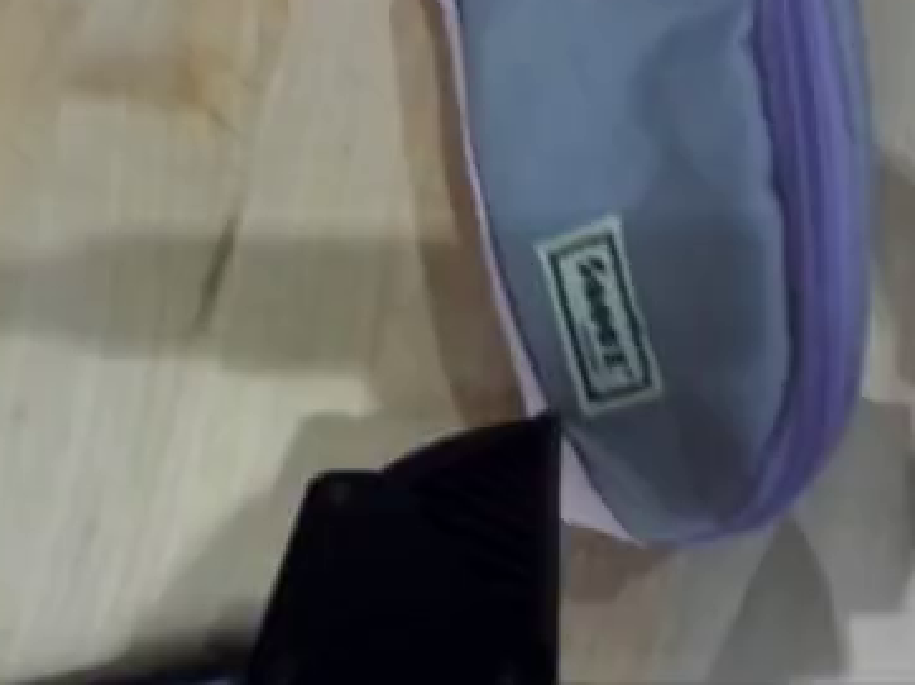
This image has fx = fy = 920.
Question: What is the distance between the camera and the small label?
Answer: 20.4 cm.

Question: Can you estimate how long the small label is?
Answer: 4.0 cm.

